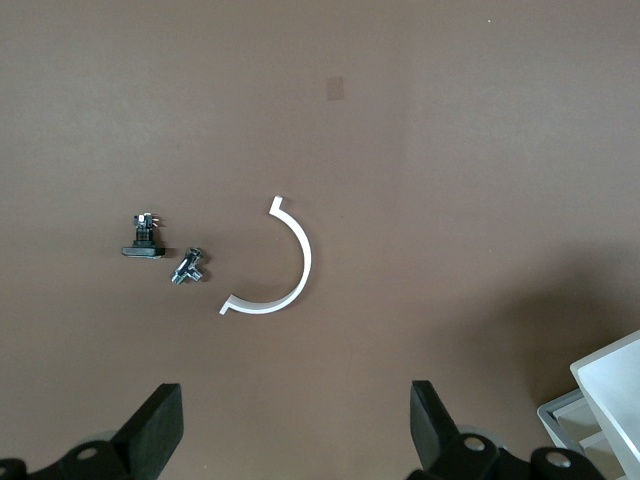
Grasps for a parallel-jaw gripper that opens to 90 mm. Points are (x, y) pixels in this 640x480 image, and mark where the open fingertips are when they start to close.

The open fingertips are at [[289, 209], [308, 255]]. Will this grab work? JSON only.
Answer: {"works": false, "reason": "finger_hits_object"}

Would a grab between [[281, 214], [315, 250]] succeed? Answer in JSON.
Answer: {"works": false, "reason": "finger_hits_object"}

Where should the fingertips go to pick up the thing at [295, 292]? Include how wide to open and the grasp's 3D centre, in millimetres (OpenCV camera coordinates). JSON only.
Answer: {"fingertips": [[294, 273], [313, 282]], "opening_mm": 31, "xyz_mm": [-28, 50, 572]}

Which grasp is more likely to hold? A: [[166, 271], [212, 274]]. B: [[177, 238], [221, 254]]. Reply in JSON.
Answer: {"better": "A", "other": "slips"}

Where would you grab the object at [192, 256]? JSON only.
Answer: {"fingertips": [[173, 256], [210, 284]]}

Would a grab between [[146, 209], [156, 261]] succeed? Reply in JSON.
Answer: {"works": true}

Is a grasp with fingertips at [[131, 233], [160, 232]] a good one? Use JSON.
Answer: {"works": true}

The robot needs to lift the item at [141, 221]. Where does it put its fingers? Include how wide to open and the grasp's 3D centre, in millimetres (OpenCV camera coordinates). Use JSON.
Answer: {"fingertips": [[147, 262], [149, 206]], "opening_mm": 86, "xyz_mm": [-258, -14, 569]}

